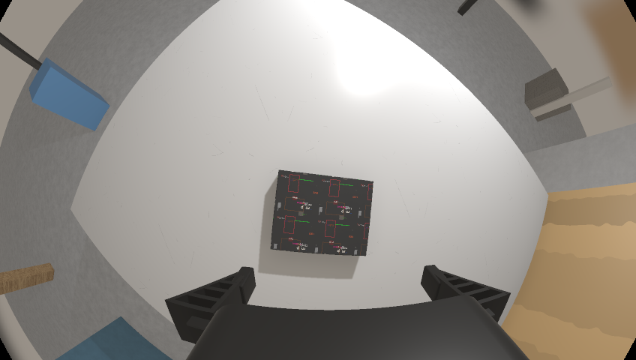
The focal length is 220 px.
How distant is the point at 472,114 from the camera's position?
0.411 metres

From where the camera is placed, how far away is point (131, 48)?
3.819 ft

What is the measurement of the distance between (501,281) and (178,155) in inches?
30.14

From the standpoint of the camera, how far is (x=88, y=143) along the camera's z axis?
3.432ft

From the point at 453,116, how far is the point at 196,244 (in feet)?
1.811

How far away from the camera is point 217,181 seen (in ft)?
1.068

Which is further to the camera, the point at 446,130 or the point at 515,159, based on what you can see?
the point at 515,159

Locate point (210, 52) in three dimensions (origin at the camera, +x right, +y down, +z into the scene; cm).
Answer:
(-21.0, -24.8, 34.5)

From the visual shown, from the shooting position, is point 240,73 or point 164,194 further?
point 240,73

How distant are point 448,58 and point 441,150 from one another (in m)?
1.785

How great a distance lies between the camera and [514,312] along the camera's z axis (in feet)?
1.181

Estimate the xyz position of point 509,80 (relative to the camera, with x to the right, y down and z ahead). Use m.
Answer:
(2.195, -1.138, 1.669)

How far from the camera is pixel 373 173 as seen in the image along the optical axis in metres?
0.360

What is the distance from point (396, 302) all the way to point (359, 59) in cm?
46.4

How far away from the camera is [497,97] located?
158.3cm

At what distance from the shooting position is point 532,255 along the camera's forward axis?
0.409 metres

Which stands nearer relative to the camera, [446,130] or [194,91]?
[194,91]
